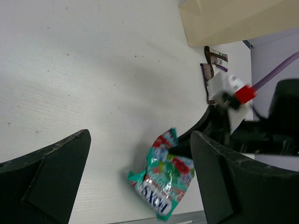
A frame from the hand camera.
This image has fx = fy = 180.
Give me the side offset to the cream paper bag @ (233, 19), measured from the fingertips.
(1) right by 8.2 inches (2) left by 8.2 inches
1
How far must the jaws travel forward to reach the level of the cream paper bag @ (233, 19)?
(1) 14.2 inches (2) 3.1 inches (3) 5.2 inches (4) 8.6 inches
1
